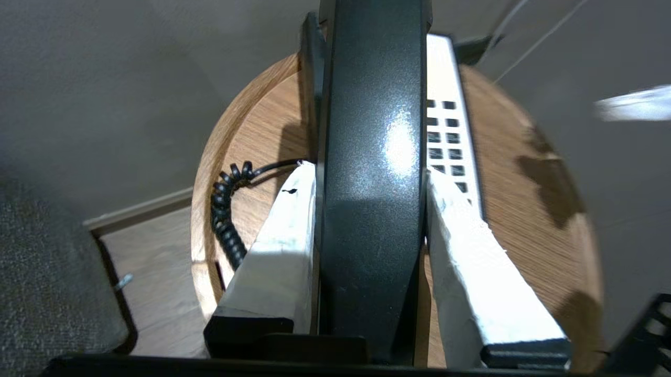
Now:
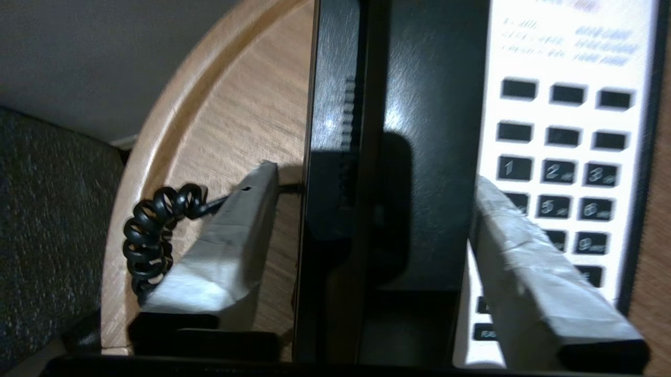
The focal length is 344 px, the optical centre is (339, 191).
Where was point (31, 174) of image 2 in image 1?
[45, 228]
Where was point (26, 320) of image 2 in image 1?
[51, 339]
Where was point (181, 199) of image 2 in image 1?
[239, 168]
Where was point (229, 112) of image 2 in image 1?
[256, 130]
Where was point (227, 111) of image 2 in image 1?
[254, 130]
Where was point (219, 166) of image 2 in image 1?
[253, 158]
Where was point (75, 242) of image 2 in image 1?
[75, 290]
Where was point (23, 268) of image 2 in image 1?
[46, 298]
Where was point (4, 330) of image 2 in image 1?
[40, 341]
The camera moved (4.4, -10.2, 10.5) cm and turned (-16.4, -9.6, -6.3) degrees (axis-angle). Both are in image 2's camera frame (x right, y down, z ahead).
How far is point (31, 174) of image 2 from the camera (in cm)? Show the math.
In image 1: (45, 228)
Lens distortion: small
Without the rotation = (45, 228) rotated by (16.4, 9.6, 6.3) degrees = (131, 103)
Parallax in x = 131 − 31 = 100 px
Pixels from centre = 131 − 339 = -208 px
Depth = (focal length × move right − pixels from centre × move ahead) / parallax = (344 × 4.4 − (-208) × 10.5) / 100 = (1513.6 − (-2184)) / 100 = 3697.6 / 100 = 37.0 cm
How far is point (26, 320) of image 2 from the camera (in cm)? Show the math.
In image 1: (51, 339)
Lens distortion: small
Without the rotation = (51, 339) rotated by (16.4, 9.6, 6.3) degrees = (144, 199)
Parallax in y = 199 − 320 = -121 px
Pixels from centre = 199 − 191 = 8 px
Depth = (focal length × move down − pixels from centre × move ahead) / parallax = (344 × (-10.2) − 8 × 10.5) / (-121) = (-3508.8 − 84) / (-121) = -3592.8 / (-121) = 29.7 cm
